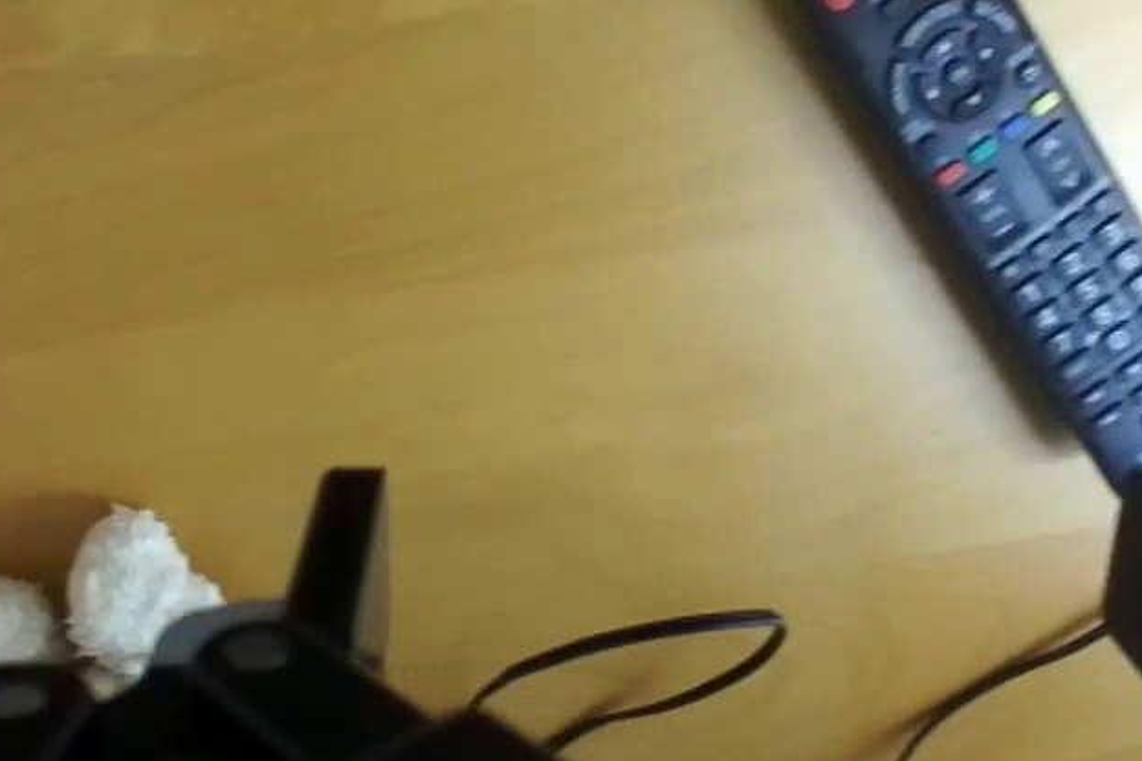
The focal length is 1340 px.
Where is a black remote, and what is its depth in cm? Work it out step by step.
Pixel: (911, 11)
Edges: (950, 227), (1096, 146)
Size in pixels = √((1096 − 950)² + (227 − 146)²) = 167 px
Real size ≈ 4.6 cm
Depth = focal length × real size / size in pixels = 1340 × 4.6 / 167 = 36.9 cm
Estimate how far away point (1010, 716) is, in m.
0.481
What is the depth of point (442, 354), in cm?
40.4
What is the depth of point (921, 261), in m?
0.414
